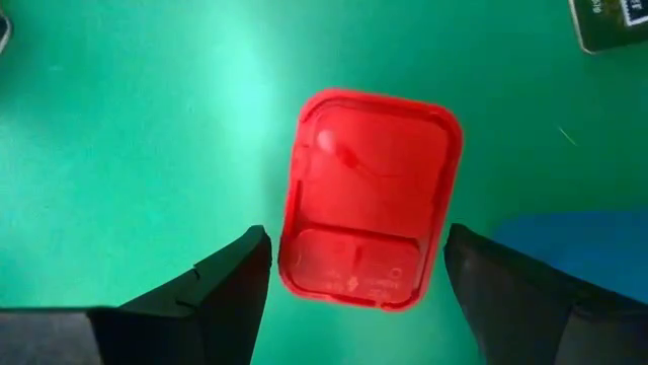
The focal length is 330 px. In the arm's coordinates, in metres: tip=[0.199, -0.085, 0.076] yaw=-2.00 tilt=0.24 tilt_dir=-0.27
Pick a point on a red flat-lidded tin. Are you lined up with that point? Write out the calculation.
Red flat-lidded tin: pixel (370, 198)
Going straight down, the gripper lands at: (357, 242)
Offset right in the image ~ 0.003 m
Offset up in the image ~ 0.016 m
Image right, in the arm's axes = (cos(yaw), sin(yaw)) = (cos(-2.00), sin(-2.00)) = (-0.416, -0.909)
Image up, in the arm's axes = (-sin(yaw), cos(yaw)) = (0.909, -0.416)
Move = offset right * image right + offset up * image up = 0.003 * (-0.416, -0.909) + 0.016 * (0.909, -0.416) = (0.013, -0.009) m
Goal = tip + move = (0.199, -0.085) + (0.013, -0.009) = (0.212, -0.094) m
Distance to move = sqrt(0.013**2 + (-0.009)**2) = 0.016 m
Lined up (within 0.02 m)? 0.016 < 0.02, so yes
